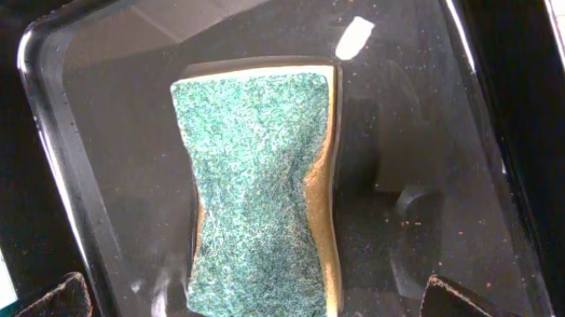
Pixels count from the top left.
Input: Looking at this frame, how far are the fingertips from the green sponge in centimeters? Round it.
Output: 4cm.
